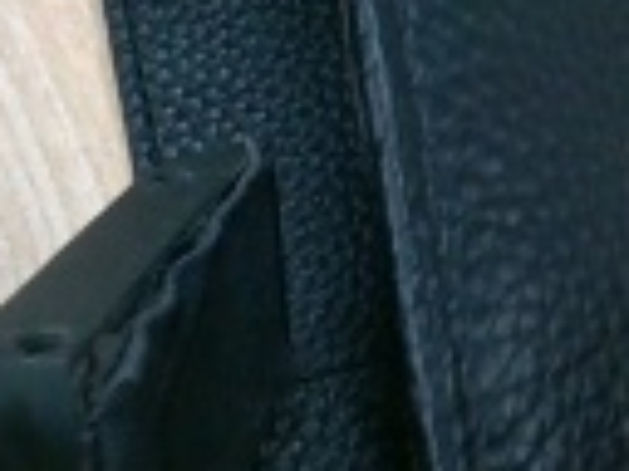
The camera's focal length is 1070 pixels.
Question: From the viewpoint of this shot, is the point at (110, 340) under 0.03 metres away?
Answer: No.

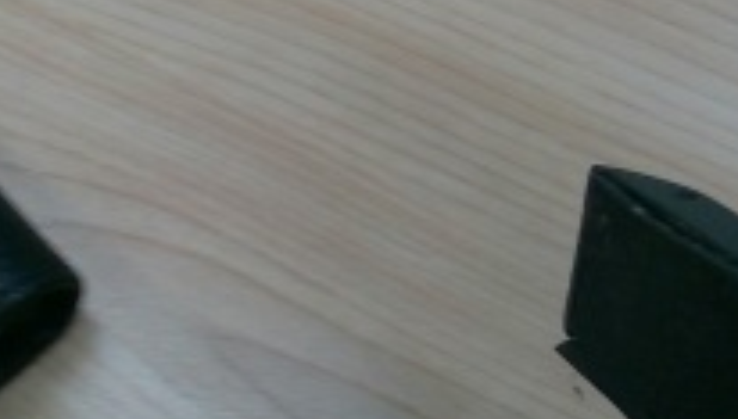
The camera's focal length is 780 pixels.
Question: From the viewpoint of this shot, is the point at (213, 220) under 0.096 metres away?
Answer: No.

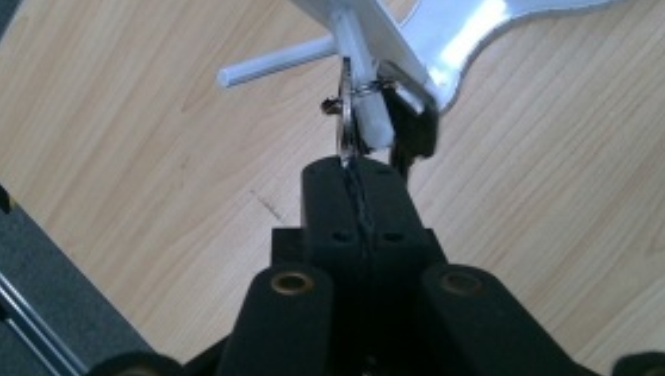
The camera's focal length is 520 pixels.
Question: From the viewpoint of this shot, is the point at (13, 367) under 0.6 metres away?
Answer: No.

